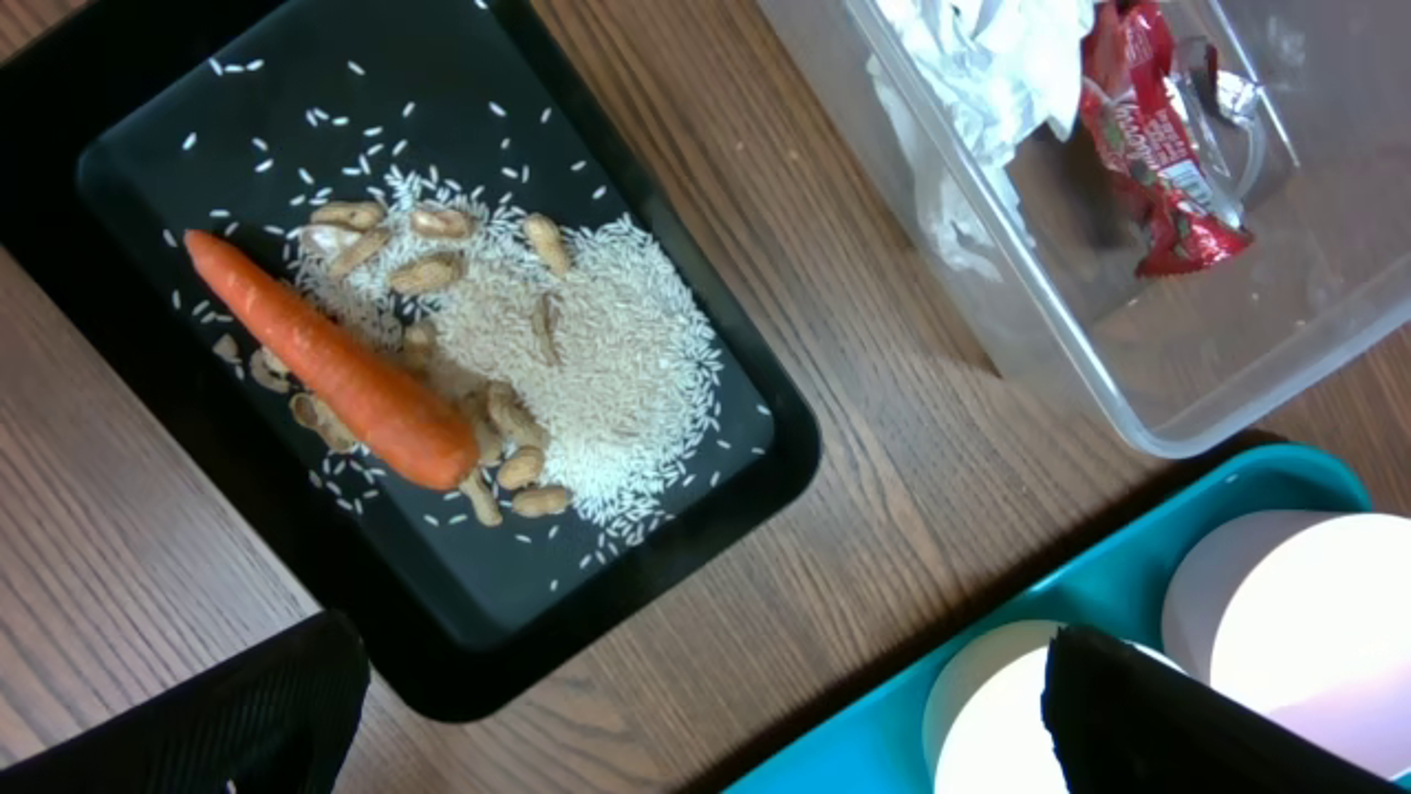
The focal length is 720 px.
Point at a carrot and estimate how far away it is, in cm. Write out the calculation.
Position in the image: (389, 409)
Endpoints: (188, 250), (467, 473)
Size in the image = √((467 - 188)² + (473 - 250)²) = 357 px
True size ≈ 13.1 cm
Distance from the camera = focal length · true size / size in the image = 720 · 13.1 / 357 = 26.4 cm
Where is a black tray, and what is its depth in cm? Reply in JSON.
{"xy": [464, 651], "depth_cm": 30.1}
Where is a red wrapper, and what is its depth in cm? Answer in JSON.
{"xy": [1134, 122], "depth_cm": 25.2}
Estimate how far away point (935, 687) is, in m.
0.31
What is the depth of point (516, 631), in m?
0.30
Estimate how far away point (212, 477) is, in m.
0.25
